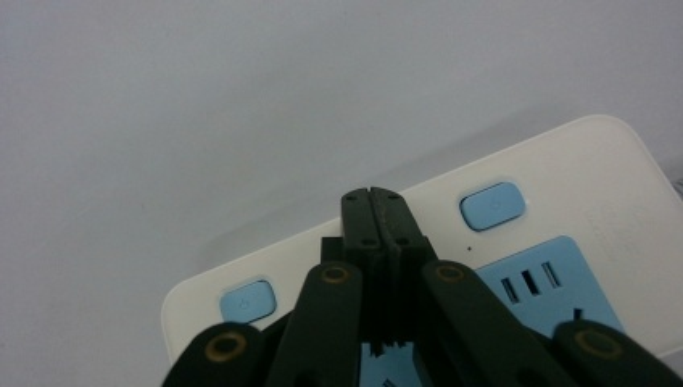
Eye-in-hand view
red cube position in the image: Not in frame.
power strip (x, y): (612, 178)
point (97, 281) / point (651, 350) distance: 8.0 in.
